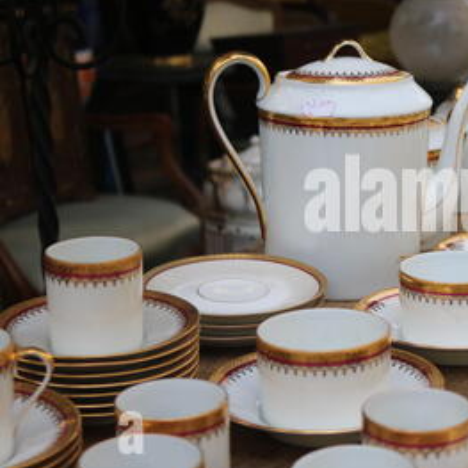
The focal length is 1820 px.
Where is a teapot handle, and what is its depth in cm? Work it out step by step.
Location: (221, 130)
Opposite edges: (228, 54), (266, 244)
Span in pixels = √((266 − 228)² + (244 − 54)²) = 194 px
True span ≈ 14.2 cm
Distance = focal length × true span / span in pixels = 1820 × 14.2 / 194 = 133.2 cm
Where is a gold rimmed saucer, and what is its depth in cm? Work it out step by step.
Location: (310, 438)
Opposite edges: (230, 404), (443, 383)
Span in pixels = √((443 − 230)² + (404 − 383)²) = 214 px
True span ≈ 14.1 cm
Distance = focal length × true span / span in pixels = 1820 × 14.1 / 214 = 119.9 cm
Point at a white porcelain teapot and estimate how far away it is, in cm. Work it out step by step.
Location: (347, 162)
Opposite edges: (308, 66), (394, 283)
Span in pixels = √((394 − 308)² + (283 − 66)²) = 233 px
True span ≈ 17.4 cm
Distance = focal length × true span / span in pixels = 1820 × 17.4 / 233 = 135.9 cm
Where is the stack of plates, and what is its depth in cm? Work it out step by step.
Location: (239, 292)
Opposite edges: (145, 285), (324, 290)
Span in pixels = √((324 − 145)² + (290 − 285)²) = 179 px
True span ≈ 13.3 cm
Distance = focal length × true span / span in pixels = 1820 × 13.3 / 179 = 135.2 cm
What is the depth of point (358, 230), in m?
1.365
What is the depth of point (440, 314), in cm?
123.5
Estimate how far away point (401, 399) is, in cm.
107.4
